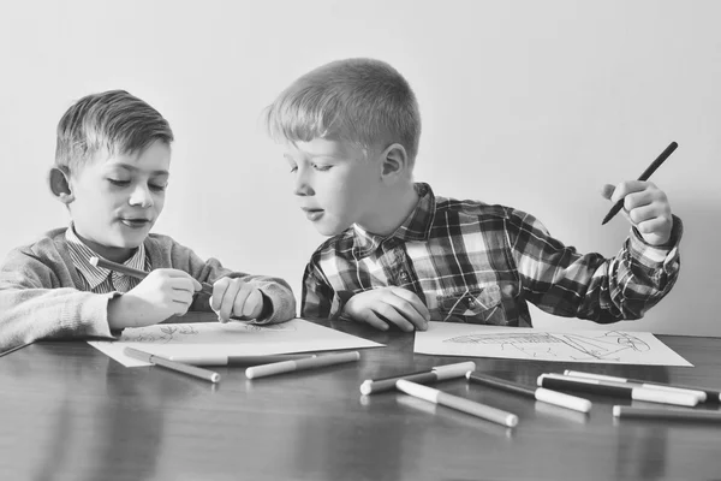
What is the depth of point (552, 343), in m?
0.779
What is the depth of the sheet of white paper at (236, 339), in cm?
77.1
